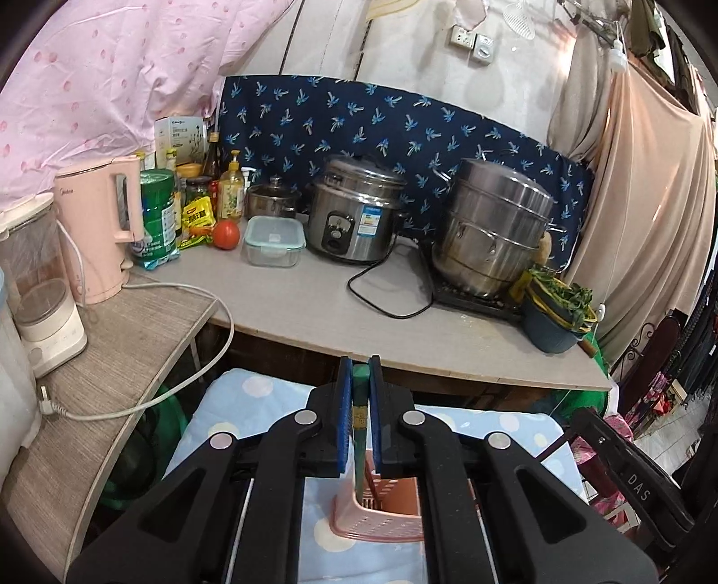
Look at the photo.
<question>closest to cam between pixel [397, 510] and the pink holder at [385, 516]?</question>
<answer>pink holder at [385, 516]</answer>
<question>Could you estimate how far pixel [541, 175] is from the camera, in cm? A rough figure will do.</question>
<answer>80</answer>
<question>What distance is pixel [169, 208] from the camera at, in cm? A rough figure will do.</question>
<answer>48</answer>
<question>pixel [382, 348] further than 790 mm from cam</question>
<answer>no</answer>
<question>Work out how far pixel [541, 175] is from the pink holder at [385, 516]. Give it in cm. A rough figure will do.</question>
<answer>110</answer>
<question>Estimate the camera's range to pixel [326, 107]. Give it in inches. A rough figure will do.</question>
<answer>30</answer>
